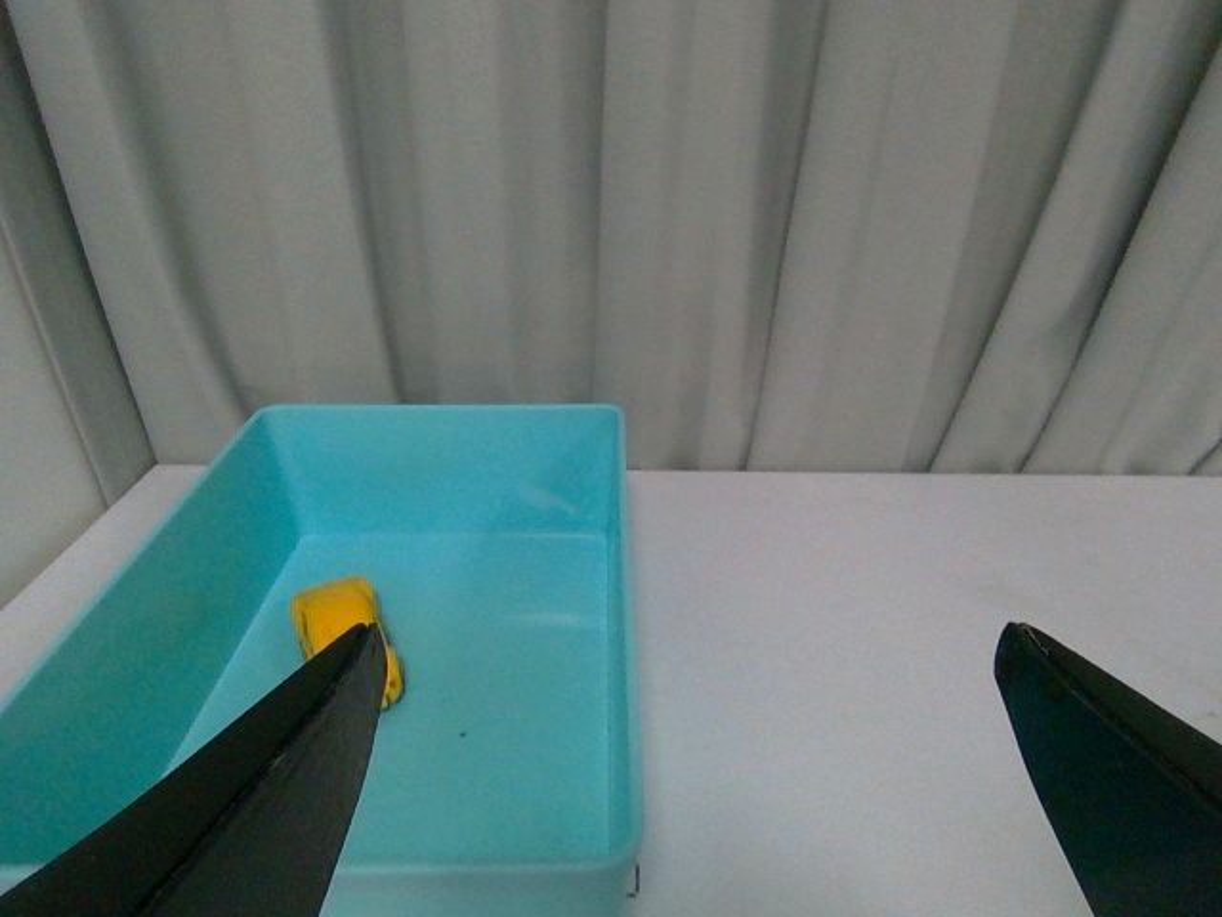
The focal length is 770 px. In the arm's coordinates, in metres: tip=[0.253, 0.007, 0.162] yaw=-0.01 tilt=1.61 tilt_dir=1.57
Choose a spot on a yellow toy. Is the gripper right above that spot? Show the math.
Yellow toy: pixel (329, 610)
Where the gripper would land: below the picture
Gap right in the picture: about -0.152 m
Gap up in the picture: about 0.240 m
Picture right, in the arm's axes = (cos(yaw), sin(yaw)) = (cos(-0.01), sin(-0.01)) = (1.000, -0.010)
Picture up, in the arm's axes = (-sin(yaw), cos(yaw)) = (0.010, 1.000)
Move = gap right * picture right + gap up * picture up = -0.152 * (1.000, -0.010) + 0.240 * (0.010, 1.000) = (-0.150, 0.242) m
Goal = tip + move = (0.253, 0.007) + (-0.150, 0.242) = (0.103, 0.249) m
Length of the move = sqrt((-0.150)^2 + 0.242^2) = 0.285 m
Lined up (within 0.02 m)? 0.285 >= 0.02, so no
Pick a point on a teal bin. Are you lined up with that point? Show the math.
Teal bin: pixel (464, 533)
Where the gripper would land: below the picture
Gap right in the picture: about -0.104 m
Gap up in the picture: about 0.364 m
Picture right, in the arm's axes = (cos(yaw), sin(yaw)) = (cos(-0.01), sin(-0.01)) = (1.000, -0.010)
Picture up, in the arm's axes = (-sin(yaw), cos(yaw)) = (0.010, 1.000)
Move = gap right * picture right + gap up * picture up = -0.104 * (1.000, -0.010) + 0.364 * (0.010, 1.000) = (-0.100, 0.365) m
Goal = tip + move = (0.253, 0.007) + (-0.100, 0.365) = (0.153, 0.372) m
Length of the move = sqrt((-0.100)^2 + 0.365^2) = 0.378 m
Lined up (within 0.02 m)? 0.378 >= 0.02, so no
